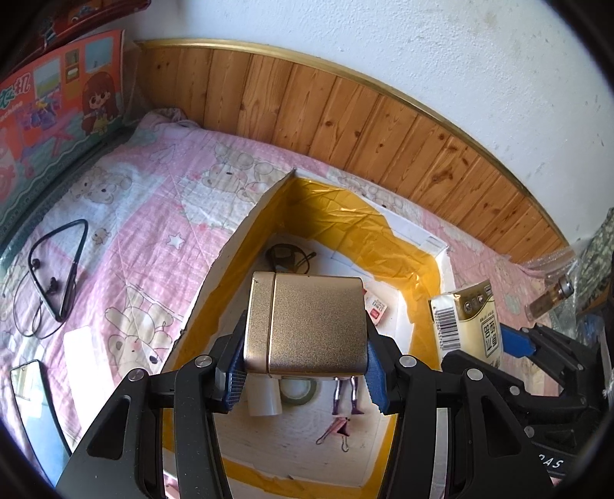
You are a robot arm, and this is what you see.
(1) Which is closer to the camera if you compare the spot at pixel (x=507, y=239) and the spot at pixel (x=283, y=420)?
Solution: spot at pixel (x=283, y=420)
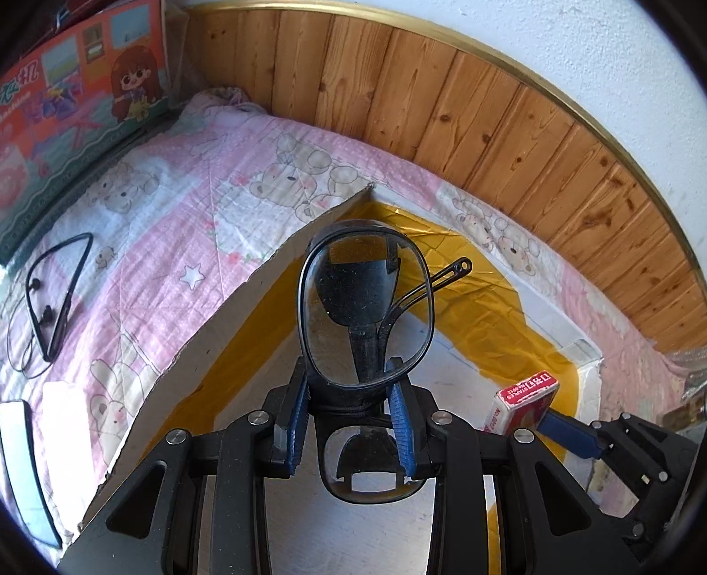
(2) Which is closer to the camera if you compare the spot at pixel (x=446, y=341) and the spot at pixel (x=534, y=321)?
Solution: spot at pixel (x=534, y=321)
